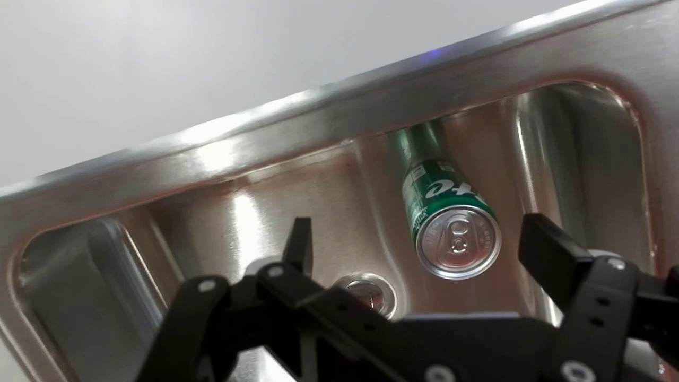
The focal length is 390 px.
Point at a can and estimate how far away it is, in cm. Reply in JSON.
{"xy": [451, 216], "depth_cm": 26.2}
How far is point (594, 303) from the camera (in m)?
0.092
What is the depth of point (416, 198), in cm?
29.8
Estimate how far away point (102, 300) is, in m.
0.328
